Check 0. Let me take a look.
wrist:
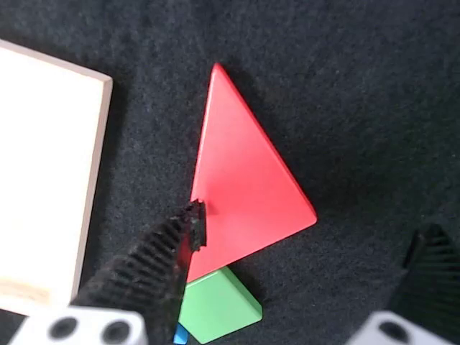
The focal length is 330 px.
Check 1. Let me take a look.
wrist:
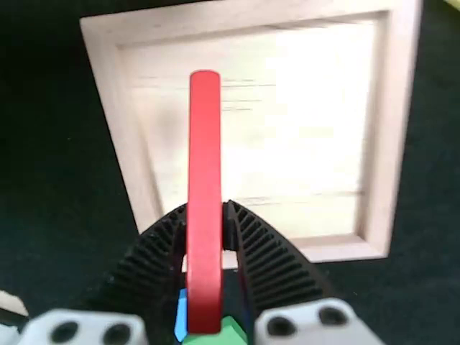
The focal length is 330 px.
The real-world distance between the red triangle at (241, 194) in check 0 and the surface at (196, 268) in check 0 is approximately 4.2 cm.
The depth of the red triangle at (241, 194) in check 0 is 12.4 cm.
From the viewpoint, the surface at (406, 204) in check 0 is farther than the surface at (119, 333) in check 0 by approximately 5.8 cm.
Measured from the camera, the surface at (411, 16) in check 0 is 10.3 cm away.
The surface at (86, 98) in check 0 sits 11.1 cm from the camera.
